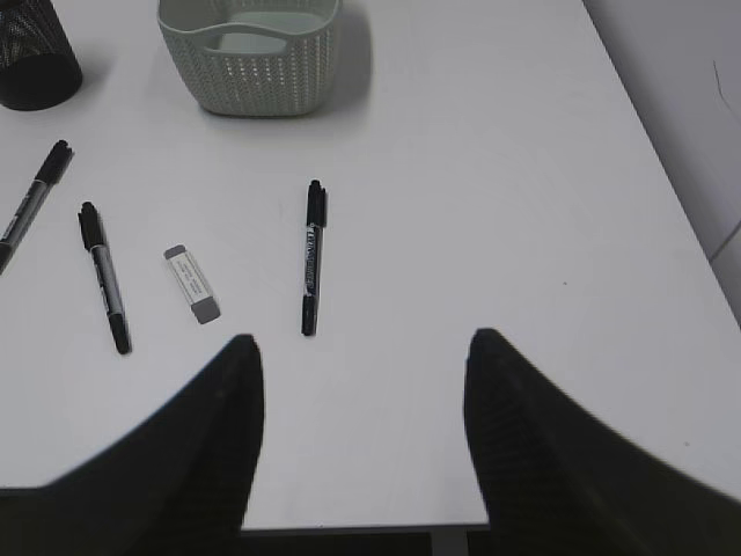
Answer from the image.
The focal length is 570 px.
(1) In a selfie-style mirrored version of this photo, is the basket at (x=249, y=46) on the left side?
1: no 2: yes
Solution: 1
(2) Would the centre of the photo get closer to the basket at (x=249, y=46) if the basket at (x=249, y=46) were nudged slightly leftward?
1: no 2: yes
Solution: 1
